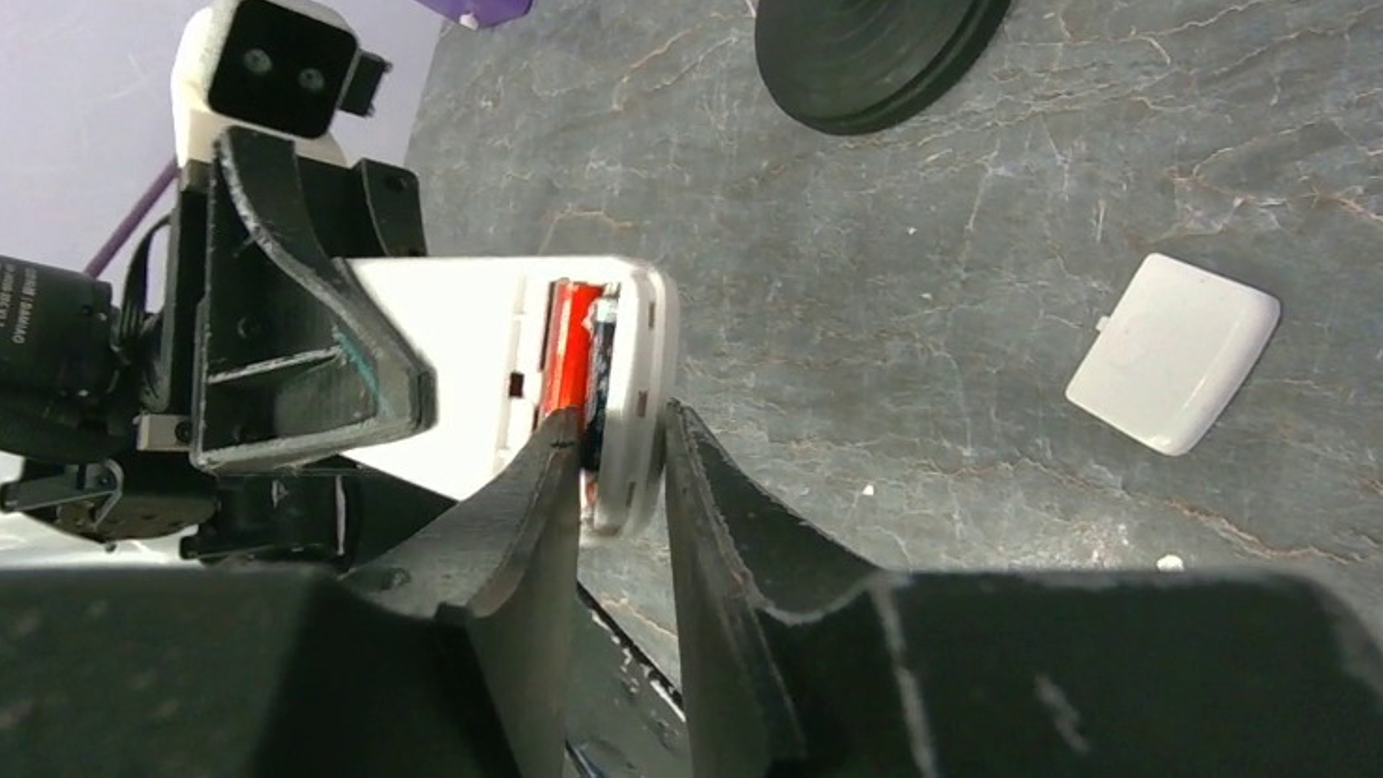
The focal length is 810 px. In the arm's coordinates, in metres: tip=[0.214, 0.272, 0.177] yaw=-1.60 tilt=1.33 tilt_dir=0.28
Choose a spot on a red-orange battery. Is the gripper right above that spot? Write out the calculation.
Red-orange battery: pixel (570, 338)
Going straight down, the gripper lands at: (621, 423)
Offset right in the image ≈ -0.007 m
Offset up in the image ≈ 0.017 m
Image right, in the arm's axes = (cos(yaw), sin(yaw)) = (cos(-1.60), sin(-1.60)) = (-0.029, -1.000)
Image up, in the arm's axes = (-sin(yaw), cos(yaw)) = (1.000, -0.029)
Move = offset right · image right + offset up · image up = -0.007 · (-0.029, -1.000) + 0.017 · (1.000, -0.029) = (0.017, 0.007) m
Target = tip + move = (0.214, 0.272) + (0.017, 0.007) = (0.231, 0.279) m
Distance to move = √(0.017² + 0.007²) = 0.018 m
Lined up (within 0.02 m)? 0.018 < 0.02, so yes
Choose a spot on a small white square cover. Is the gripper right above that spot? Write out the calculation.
Small white square cover: pixel (1187, 329)
Going straight down, the gripper lands at: (621, 423)
Offset right in the image ≈ 0.048 m
Offset up in the image ≈ 0.037 m
Image right, in the arm's axes = (cos(yaw), sin(yaw)) = (cos(-1.60), sin(-1.60)) = (-0.029, -1.000)
Image up, in the arm's axes = (-sin(yaw), cos(yaw)) = (1.000, -0.029)
Move = offset right · image right + offset up · image up = 0.048 · (-0.029, -1.000) + 0.037 · (1.000, -0.029) = (0.036, -0.049) m
Target = tip + move = (0.214, 0.272) + (0.036, -0.049) = (0.250, 0.223) m
Distance to move = √(0.036² + (-0.049)²) = 0.061 m
Lined up (within 0.02 m)? 0.061 ≥ 0.02, so no
